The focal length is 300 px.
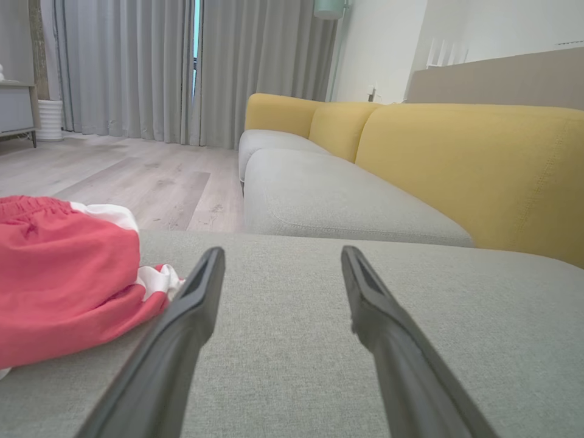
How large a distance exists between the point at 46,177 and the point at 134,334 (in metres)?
2.08

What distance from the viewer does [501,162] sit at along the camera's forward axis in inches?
31.32

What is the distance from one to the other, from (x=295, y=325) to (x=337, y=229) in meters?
0.43

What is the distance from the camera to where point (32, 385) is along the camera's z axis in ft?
0.60

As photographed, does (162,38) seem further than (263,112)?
Yes

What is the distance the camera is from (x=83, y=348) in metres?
0.19

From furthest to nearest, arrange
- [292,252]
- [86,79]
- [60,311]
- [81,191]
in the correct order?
[86,79]
[81,191]
[292,252]
[60,311]

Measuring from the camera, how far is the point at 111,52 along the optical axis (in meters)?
3.19

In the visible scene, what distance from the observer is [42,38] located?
252.9 centimetres

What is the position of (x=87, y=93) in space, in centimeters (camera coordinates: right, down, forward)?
(-231.3, -142.3, 328.0)

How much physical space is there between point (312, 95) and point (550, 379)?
383.8 cm

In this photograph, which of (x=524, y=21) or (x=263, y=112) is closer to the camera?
(x=524, y=21)

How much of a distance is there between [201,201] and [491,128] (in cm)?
142.5

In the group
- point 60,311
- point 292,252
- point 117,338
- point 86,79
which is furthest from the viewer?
point 86,79

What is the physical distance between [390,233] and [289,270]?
1.362 ft

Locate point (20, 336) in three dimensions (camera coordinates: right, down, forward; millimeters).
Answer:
(-168, 73, 168)

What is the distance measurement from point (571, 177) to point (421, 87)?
1.28m

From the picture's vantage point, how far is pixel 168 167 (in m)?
2.40

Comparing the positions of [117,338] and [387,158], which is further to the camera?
[387,158]

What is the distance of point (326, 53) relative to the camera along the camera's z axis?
358.1 cm

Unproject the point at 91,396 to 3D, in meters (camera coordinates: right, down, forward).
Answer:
(-0.133, 0.118, 0.183)

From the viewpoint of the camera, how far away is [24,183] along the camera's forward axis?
1609mm

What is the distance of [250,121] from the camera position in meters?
2.87
